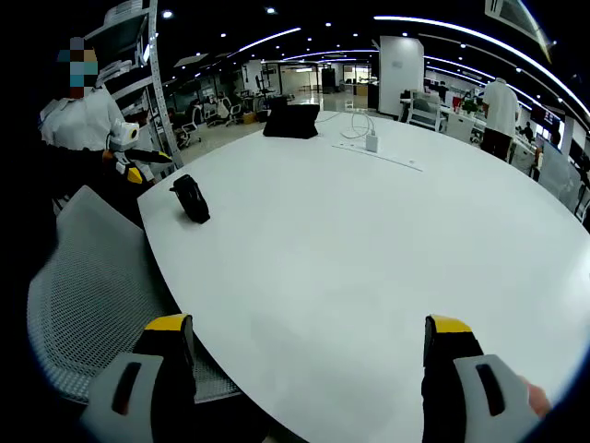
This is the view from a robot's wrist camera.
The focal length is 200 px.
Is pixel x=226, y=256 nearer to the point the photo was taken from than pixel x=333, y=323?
No

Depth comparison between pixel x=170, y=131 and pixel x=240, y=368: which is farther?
Pixel x=170, y=131

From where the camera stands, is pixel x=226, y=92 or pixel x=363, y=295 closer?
Pixel x=363, y=295

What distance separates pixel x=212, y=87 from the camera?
4.028 m

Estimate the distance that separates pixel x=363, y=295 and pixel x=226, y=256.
0.211 m

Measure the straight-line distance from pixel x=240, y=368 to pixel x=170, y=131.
1.230 m

